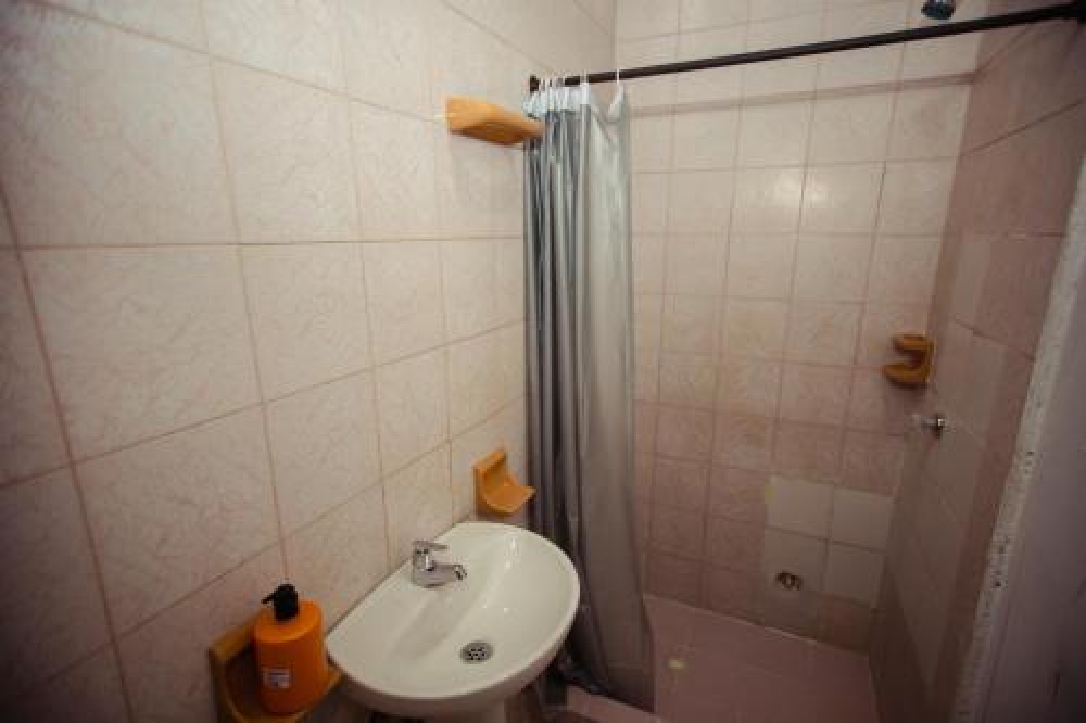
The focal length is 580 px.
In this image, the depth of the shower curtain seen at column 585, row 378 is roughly 141.3 centimeters.
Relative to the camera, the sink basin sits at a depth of 106.0 centimeters.
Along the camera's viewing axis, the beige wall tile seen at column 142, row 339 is 68.2 centimeters out.
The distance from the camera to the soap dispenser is 77.8 centimeters.
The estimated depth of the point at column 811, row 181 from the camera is 151.8 centimeters.
